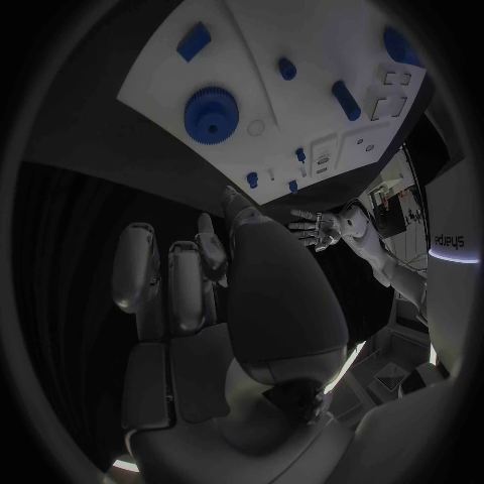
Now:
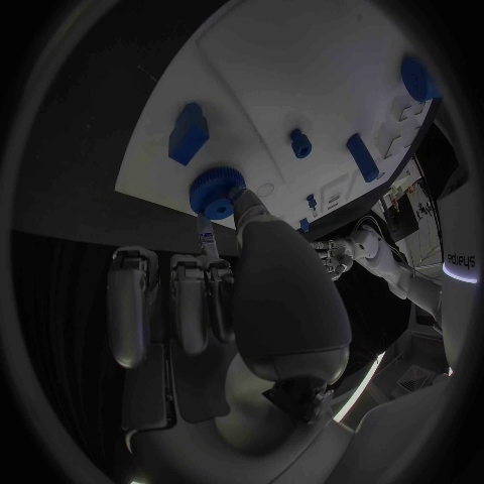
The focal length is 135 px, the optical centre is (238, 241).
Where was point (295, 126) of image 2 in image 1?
[284, 54]
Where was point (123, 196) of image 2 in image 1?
[124, 107]
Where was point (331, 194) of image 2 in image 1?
[320, 152]
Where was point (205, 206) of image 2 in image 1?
[198, 119]
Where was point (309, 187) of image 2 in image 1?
[298, 137]
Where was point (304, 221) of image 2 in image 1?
[293, 183]
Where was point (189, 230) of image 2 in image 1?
[178, 165]
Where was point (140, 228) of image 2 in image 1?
[130, 154]
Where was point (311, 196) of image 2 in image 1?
[300, 149]
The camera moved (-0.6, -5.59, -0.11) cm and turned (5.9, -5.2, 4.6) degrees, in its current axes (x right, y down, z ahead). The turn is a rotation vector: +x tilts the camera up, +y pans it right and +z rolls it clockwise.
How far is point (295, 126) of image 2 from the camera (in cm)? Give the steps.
Same point in image 1: (284, 54)
Lens distortion: too large to triangulate
Depth by eye ≈ 7.9 cm
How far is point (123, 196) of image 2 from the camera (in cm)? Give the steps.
Same point in image 1: (124, 107)
Lens distortion: too large to triangulate
Depth by eye ≈ 10.7 cm
